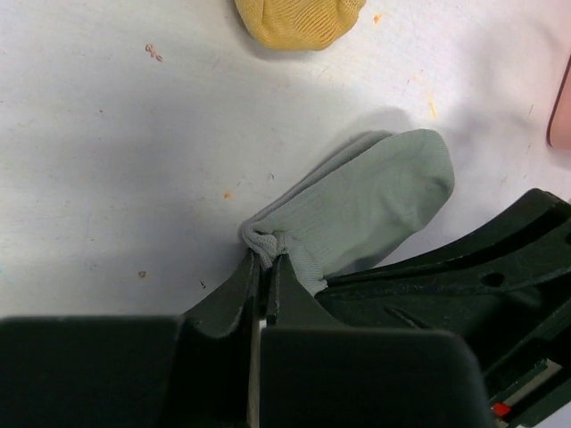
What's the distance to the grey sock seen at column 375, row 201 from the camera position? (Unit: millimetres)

179 mm.

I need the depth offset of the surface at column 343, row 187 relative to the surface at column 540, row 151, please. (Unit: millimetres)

-170 mm.

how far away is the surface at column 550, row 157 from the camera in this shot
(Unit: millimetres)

358 mm.

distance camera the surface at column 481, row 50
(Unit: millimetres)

225 mm.

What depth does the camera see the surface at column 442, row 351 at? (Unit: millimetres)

32 mm.

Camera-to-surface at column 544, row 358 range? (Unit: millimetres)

140 mm.

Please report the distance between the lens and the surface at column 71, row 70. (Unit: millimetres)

99 mm.

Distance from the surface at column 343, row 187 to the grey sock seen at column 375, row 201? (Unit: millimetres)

24 mm.

